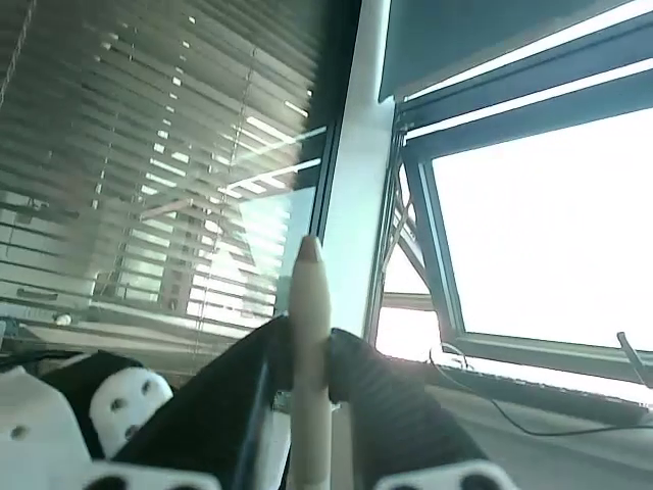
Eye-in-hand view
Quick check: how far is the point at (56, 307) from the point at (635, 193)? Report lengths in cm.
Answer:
92.5
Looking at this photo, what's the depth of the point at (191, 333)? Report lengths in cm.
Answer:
75.0
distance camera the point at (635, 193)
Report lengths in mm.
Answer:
789
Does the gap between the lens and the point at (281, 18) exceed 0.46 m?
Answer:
Yep.
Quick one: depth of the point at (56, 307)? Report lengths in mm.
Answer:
636
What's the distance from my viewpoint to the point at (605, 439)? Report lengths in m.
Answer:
0.426
